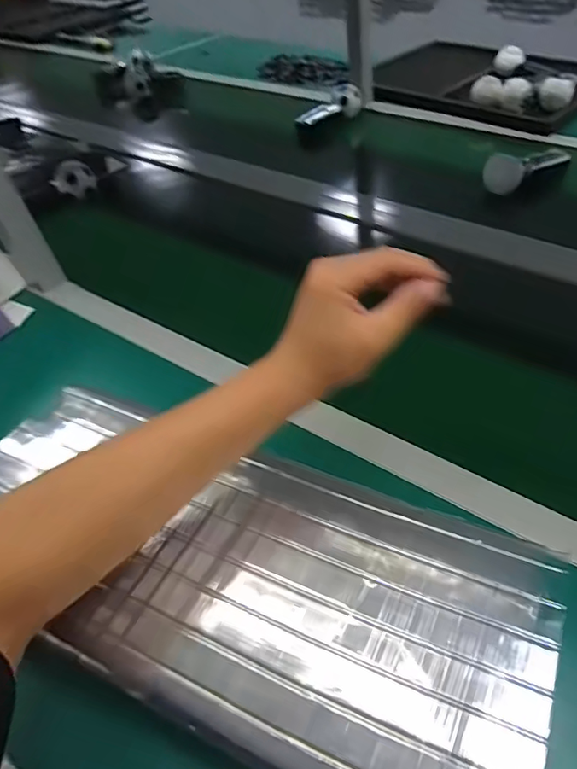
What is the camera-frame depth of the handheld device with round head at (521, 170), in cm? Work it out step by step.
Opposite edges: (483, 168), (569, 164)
True span across the view ≈ 14.4 cm
Apparent span = √((569 − 483)² + (168 − 164)²) = 86 px
Focal length ≈ 500 px
Distance from the camera = focal length × true span ÷ apparent span = 500 × 14.4 ÷ 86 = 83.7 cm
